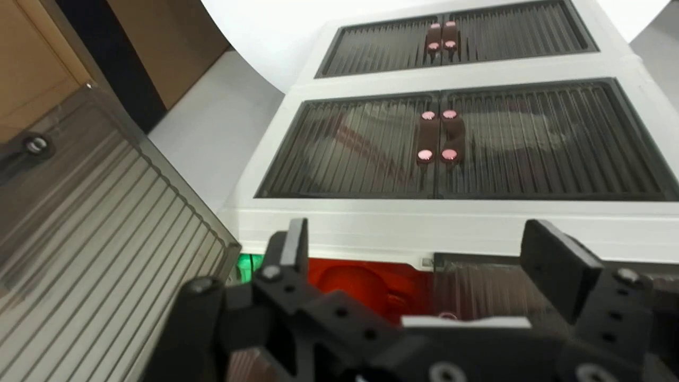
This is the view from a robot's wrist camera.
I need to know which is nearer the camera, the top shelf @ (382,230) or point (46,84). Looking at the top shelf @ (382,230) and point (46,84), the camera sits closer to the top shelf @ (382,230).
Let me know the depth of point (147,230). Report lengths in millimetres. From the viewpoint of this photo, point (147,230) is 319 millimetres away.
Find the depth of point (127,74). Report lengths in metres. The camera is separated from point (127,74) by 1.155 metres.
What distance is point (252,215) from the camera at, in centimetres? The depth of point (252,215) is 40.9 centimetres.
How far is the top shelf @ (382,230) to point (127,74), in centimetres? Point (127,74) lies at a distance from the top shelf @ (382,230) of about 110.9 centimetres.
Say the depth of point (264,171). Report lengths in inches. The depth of point (264,171) is 18.1 inches.
